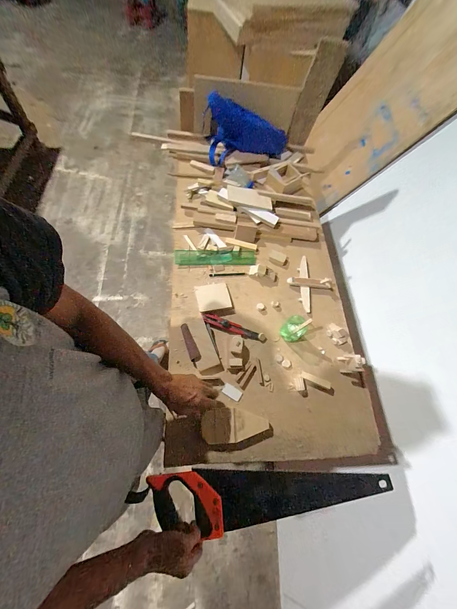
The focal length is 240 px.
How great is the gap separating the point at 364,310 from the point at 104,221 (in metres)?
1.737

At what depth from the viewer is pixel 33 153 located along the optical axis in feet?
5.919

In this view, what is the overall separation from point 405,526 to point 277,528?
0.526 meters

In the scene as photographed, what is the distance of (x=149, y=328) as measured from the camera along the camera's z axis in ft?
4.768

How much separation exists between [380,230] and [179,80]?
1.682 metres

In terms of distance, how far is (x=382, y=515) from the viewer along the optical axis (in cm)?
80.8

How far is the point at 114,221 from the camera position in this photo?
5.593 feet

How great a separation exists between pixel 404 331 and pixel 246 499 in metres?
0.964

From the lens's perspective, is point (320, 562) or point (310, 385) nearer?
point (310, 385)

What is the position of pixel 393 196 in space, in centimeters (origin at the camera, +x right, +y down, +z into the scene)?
(70.1, -46.0, 103.8)

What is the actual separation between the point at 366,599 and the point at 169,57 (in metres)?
2.755

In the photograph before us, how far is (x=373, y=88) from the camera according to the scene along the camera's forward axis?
1066mm

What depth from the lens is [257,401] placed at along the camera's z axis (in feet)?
2.019

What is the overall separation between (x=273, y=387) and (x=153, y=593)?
109.4 centimetres

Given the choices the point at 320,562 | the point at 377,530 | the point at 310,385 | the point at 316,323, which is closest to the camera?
the point at 310,385

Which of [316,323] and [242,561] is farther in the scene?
[242,561]

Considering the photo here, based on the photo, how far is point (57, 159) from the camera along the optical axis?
178.1 centimetres

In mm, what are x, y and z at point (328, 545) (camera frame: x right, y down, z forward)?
(369, 895, 898)

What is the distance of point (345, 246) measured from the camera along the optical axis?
1.168 m

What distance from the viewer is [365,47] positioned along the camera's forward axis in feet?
5.069

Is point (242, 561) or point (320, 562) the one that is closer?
point (320, 562)

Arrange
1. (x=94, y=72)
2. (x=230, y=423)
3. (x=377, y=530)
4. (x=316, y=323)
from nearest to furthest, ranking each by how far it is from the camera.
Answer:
1. (x=230, y=423)
2. (x=316, y=323)
3. (x=377, y=530)
4. (x=94, y=72)

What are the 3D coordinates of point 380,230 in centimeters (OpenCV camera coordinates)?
(67.0, -32.8, 107.6)
